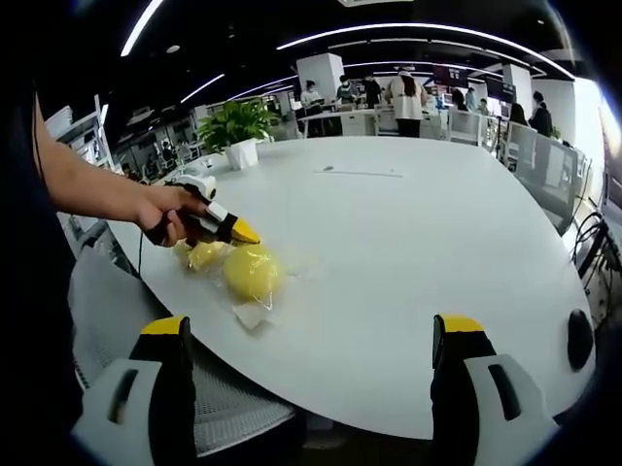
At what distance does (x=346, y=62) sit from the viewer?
188.93 inches

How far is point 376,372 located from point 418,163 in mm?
636

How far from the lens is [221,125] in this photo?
72.2 cm

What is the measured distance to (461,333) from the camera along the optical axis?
67 mm

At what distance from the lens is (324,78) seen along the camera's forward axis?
4.46m

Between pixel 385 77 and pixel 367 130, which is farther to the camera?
pixel 385 77

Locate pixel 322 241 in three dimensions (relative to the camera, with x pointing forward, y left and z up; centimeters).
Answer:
(35.5, -1.7, -2.2)

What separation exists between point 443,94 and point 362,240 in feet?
11.01

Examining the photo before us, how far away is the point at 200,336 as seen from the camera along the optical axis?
0.22 meters

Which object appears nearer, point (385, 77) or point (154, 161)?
point (154, 161)

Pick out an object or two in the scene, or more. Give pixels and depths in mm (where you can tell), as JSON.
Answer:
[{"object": "round yellow silicone block", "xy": [251, 273], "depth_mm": 263}, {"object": "potted plant", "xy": [236, 126], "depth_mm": 729}, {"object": "mesh chair", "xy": [229, 414]}, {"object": "white oval table", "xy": [418, 223], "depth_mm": 346}, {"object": "smaller yellow block", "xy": [203, 254], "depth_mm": 348}]

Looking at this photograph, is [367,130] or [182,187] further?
[367,130]

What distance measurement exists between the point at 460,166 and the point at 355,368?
2.289 feet

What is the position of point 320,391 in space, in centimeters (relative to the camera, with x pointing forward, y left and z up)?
(15.6, -0.8, -16.2)

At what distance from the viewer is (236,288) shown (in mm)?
268

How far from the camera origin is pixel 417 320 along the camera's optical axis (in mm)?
199

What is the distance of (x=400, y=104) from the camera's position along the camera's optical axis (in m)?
2.06

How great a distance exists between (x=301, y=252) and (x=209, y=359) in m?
0.22
